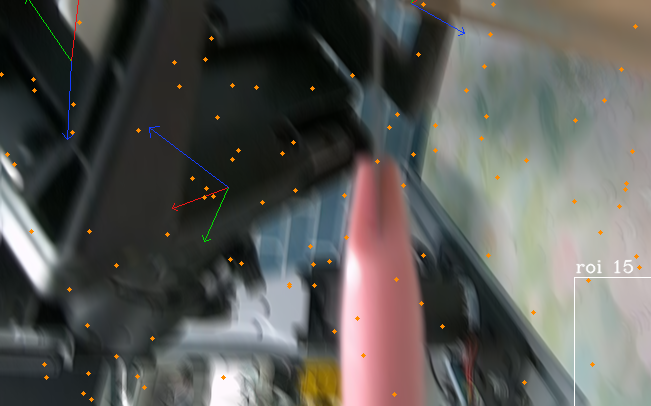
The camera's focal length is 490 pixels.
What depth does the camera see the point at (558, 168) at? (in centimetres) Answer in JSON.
{"answer_cm": 33.1}

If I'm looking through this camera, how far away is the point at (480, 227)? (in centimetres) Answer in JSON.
{"answer_cm": 45.5}

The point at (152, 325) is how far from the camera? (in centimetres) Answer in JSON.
{"answer_cm": 18.4}

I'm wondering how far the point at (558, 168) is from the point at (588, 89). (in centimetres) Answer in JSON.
{"answer_cm": 5.6}

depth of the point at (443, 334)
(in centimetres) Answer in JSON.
{"answer_cm": 41.6}

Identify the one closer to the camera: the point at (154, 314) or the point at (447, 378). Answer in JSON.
{"answer": "point at (154, 314)"}

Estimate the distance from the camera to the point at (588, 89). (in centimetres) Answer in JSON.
{"answer_cm": 30.0}

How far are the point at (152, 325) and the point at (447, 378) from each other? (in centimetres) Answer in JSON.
{"answer_cm": 36.5}

